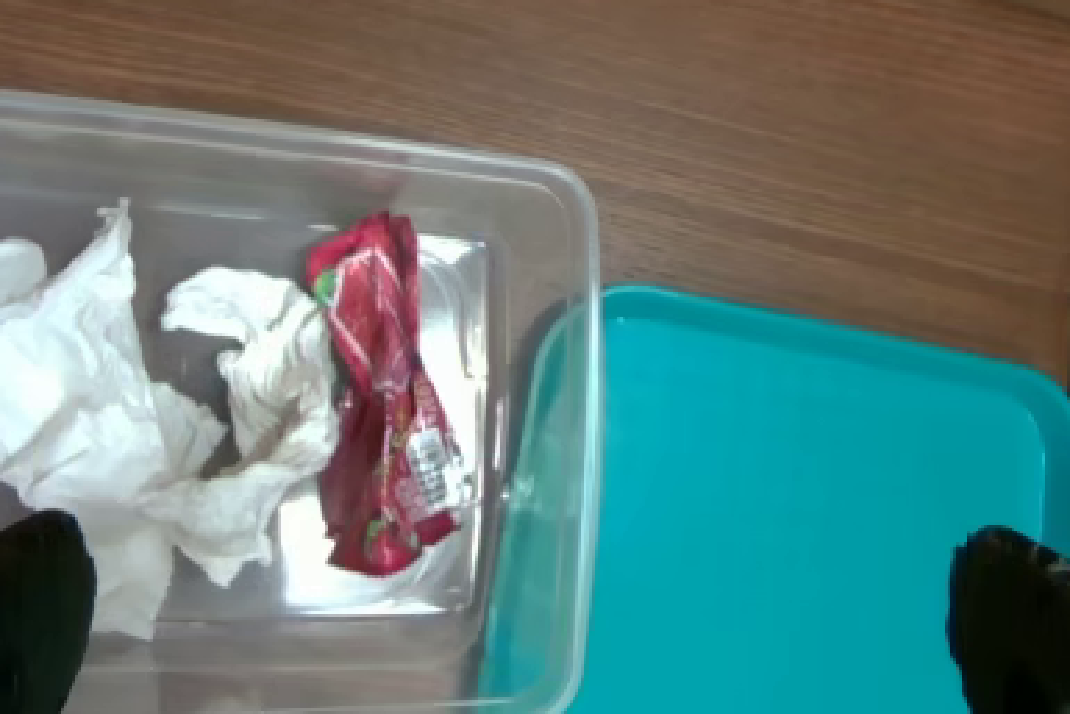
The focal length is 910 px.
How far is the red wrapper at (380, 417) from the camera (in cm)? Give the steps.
True size ≈ 12.9 cm
Opposite edges: (349, 231), (405, 565)
Size in the image = √((405 - 349)² + (565 - 231)²) = 339 px
Distance = focal length × true size / size in the image = 910 × 12.9 / 339 = 34.6 cm
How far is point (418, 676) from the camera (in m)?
0.37
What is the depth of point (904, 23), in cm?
49.8
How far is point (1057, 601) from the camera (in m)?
0.08
